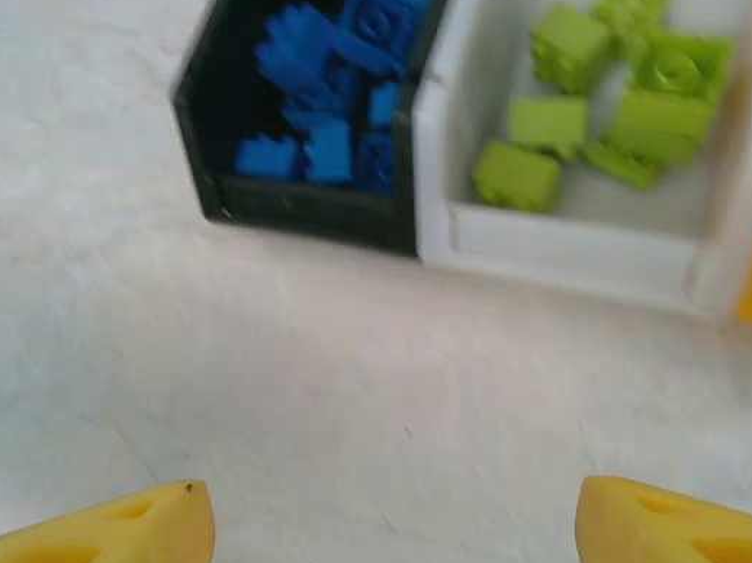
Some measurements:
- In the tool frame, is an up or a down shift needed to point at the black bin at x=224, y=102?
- up
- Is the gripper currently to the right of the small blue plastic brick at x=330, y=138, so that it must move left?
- yes
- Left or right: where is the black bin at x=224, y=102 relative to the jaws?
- left
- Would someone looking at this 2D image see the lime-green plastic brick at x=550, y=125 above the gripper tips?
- yes
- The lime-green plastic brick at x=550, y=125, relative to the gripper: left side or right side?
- right
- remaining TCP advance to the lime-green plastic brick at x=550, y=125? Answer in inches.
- 7.1 inches
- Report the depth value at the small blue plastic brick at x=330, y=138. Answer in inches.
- 11.0 inches
